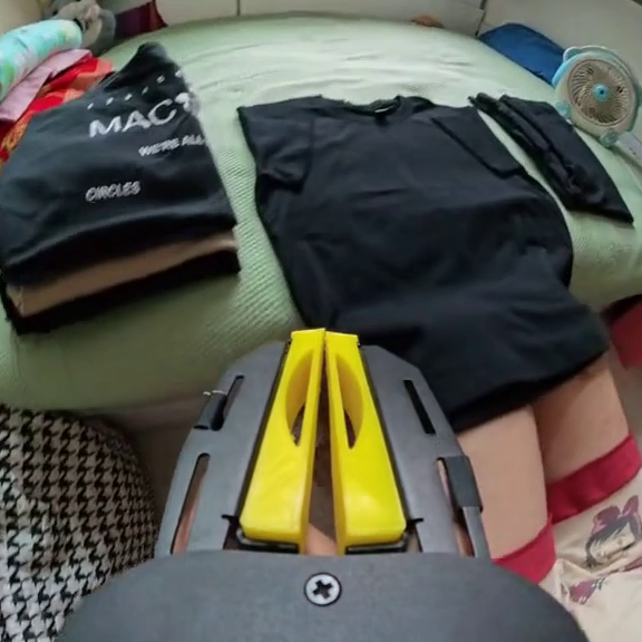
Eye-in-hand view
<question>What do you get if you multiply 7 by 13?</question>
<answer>Multiplying 7 by 13 gives 91.</answer>
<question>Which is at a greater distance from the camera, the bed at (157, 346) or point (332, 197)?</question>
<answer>point (332, 197)</answer>
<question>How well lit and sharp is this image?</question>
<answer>The scene is evenly and fairly brightly lit, though the picture is a little soft, with wide-angle distortion.</answer>
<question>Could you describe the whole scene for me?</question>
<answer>Dark clothes are laid out on a bed with a pale green cover, with a black T-shirt spread flat in the middle, a folded stack to its left and another folded dark garment to its right. A small fan sits at the upper right and colourful fabrics are piled at the upper left. A gripper with yellow fingers points at the bed from the bottom, and someone's bare legs and a black-and-white houndstooth fabric are also in view.</answer>
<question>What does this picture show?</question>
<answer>It shows a yellow-fingered gripper in front of a green-covered bed where black clothes are being laid out and folded.</answer>
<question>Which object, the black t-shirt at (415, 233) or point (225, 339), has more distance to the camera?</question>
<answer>the black t-shirt at (415, 233)</answer>
